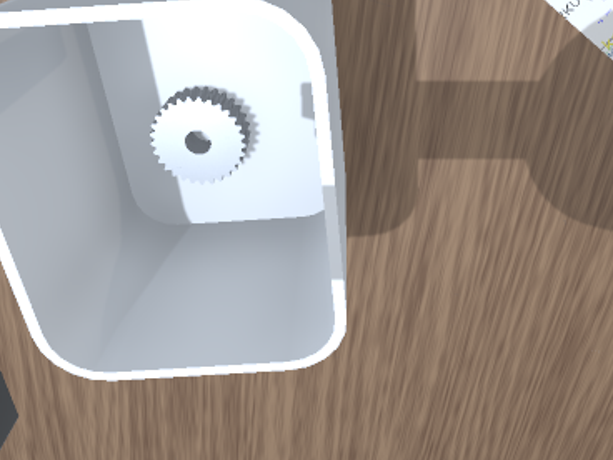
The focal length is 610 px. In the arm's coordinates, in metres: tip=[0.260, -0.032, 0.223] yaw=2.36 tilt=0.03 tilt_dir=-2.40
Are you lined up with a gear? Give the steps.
Gear: pixel (190, 147)
Where the gripper would land: (344, 88)
Offset right in the picture ≈ -0.056 m
Offset up in the picture ≈ -0.017 m
Picture right, in the arm's axes = (cos(yaw), sin(yaw)) = (cos(2.36), sin(2.36)) = (-0.710, 0.704)
Picture up, in the arm's axes = (-sin(yaw), cos(yaw)) = (-0.704, -0.710)
Move = offset right × picture right + offset up × picture up = -0.056 × (-0.710, 0.704) + (-0.017) × (-0.704, -0.710) = (0.052, -0.027) m
Target = tip + move = (0.260, -0.032) + (0.052, -0.027) = (0.312, -0.059) m
Length of the move = √(0.052² + (-0.027)²) = 0.059 m
Lined up (within 0.02 m)? 0.059 ≥ 0.02, so no
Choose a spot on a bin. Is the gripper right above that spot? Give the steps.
Bin: pixel (100, 192)
Where the gripper would land: (344, 88)
Offset right in the picture ≈ -0.085 m
Offset up in the picture ≈ -0.028 m
Picture right, in the arm's axes = (cos(yaw), sin(yaw)) = (cos(2.36), sin(2.36)) = (-0.710, 0.704)
Picture up, in the arm's axes = (-sin(yaw), cos(yaw)) = (-0.704, -0.710)
Move = offset right × picture right + offset up × picture up = -0.085 × (-0.710, 0.704) + (-0.028) × (-0.704, -0.710) = (0.080, -0.040) m
Target = tip + move = (0.260, -0.032) + (0.080, -0.040) = (0.340, -0.072) m
Length of the move = √(0.080² + (-0.040)²) = 0.089 m
Lined up (within 0.02 m)? 0.089 ≥ 0.02, so no
